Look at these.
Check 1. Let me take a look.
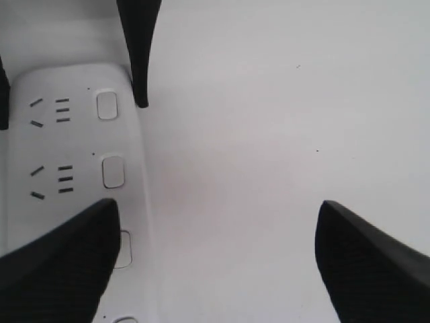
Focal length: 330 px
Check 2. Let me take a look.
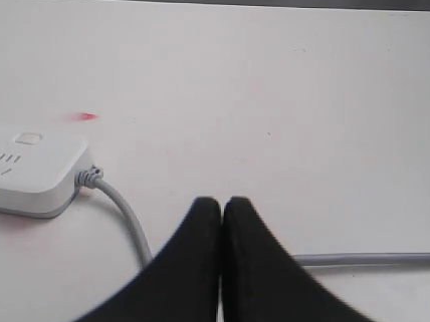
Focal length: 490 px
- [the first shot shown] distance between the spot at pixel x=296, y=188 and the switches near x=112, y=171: 0.120m.
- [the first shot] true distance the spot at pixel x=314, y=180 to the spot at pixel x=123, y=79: 0.144m.
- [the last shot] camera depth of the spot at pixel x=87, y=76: 0.524m.
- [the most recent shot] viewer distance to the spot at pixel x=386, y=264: 0.330m.
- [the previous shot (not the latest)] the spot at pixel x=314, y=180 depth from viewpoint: 0.228m.
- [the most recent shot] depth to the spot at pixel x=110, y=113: 0.468m.
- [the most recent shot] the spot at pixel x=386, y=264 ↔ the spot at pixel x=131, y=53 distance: 0.364m.
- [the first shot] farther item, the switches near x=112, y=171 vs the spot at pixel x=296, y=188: The spot at pixel x=296, y=188.
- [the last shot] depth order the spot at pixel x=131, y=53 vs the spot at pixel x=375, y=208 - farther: The spot at pixel x=131, y=53.
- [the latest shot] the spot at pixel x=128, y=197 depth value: 0.382m.
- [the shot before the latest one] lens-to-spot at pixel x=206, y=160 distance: 0.225m.
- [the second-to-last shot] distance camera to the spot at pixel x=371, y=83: 0.257m.
